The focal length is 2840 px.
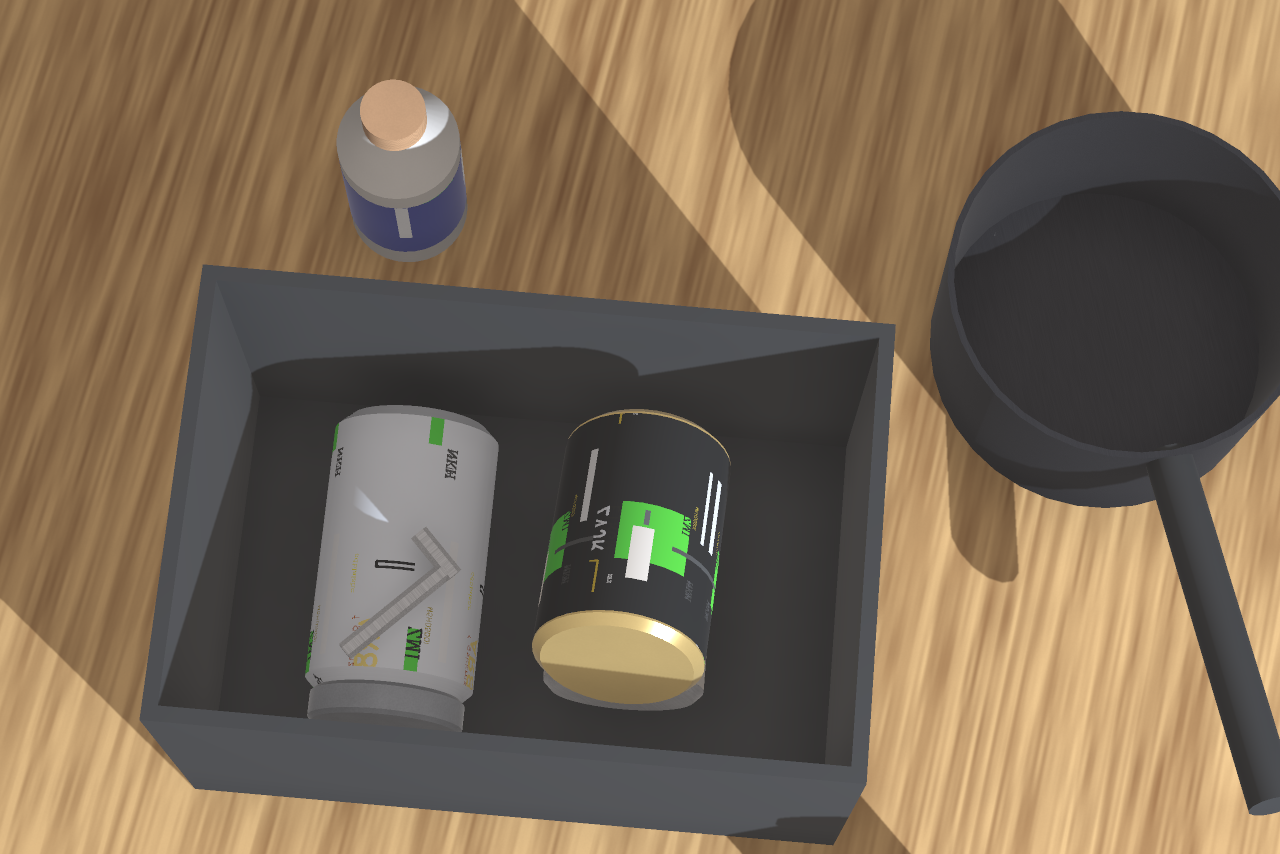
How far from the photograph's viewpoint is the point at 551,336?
1.258m

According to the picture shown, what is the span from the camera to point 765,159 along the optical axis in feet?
4.682

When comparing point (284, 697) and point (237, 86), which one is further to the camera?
point (237, 86)

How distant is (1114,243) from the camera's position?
141.3 cm

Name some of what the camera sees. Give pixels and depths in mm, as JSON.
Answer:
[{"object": "bottle", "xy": [403, 171], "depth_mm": 1317}, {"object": "jar", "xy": [379, 559], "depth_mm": 1283}]

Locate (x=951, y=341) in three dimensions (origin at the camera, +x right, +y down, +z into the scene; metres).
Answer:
(0.145, -0.040, 1.324)

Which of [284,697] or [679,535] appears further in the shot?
[284,697]

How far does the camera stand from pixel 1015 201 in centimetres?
140.2

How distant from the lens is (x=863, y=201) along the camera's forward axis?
1421 mm

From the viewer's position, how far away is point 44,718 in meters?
1.340

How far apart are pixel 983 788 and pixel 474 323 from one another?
330mm

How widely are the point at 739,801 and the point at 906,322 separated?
0.288 meters

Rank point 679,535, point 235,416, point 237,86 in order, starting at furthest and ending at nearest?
point 237,86 → point 235,416 → point 679,535

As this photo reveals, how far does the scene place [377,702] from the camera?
1266 mm

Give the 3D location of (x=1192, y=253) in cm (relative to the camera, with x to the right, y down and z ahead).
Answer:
(27.5, -8.6, 141.2)

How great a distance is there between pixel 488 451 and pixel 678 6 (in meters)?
0.276

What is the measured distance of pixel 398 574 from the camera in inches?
50.40

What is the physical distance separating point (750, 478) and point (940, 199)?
0.176 metres
